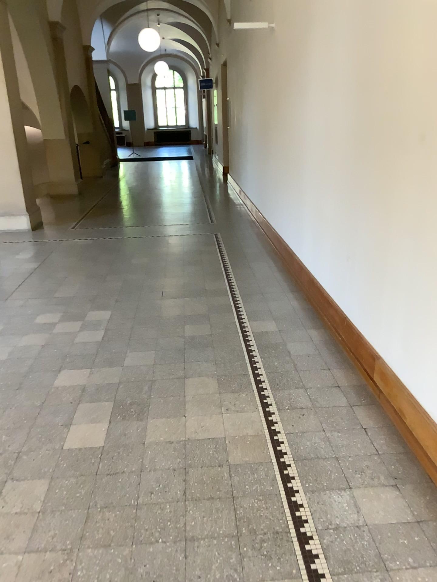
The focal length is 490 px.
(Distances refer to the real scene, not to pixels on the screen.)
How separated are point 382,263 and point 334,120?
4.06 feet

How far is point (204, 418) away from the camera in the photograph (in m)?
2.58

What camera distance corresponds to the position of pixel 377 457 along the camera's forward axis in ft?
7.40

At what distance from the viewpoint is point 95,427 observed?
2518mm

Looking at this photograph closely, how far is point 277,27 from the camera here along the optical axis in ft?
15.8

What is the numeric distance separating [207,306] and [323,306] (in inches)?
38.3

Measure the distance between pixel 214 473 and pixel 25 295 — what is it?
9.83 feet

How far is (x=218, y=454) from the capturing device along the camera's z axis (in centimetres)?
230

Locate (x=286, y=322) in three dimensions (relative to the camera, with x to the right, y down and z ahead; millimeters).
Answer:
(534, 295, 3746)

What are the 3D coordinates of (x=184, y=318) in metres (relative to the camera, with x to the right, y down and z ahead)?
(-0.26, 0.27, 3.87)

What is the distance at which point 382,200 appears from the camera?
2.58 meters

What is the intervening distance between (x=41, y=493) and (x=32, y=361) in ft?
4.29

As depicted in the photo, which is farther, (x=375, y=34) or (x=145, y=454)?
(x=375, y=34)

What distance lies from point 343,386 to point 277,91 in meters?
3.31

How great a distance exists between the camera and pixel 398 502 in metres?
1.99

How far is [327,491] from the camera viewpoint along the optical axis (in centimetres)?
206

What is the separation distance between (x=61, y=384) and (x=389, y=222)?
2102 millimetres

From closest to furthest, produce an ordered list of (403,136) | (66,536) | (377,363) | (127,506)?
(66,536) < (127,506) < (403,136) < (377,363)

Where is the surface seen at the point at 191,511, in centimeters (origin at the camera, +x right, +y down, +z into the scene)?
(-11, 92, 197)

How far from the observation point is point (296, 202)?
4.55 metres

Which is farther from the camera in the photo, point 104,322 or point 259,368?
point 104,322

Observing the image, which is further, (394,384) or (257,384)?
(257,384)

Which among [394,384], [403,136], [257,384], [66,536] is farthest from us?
[257,384]
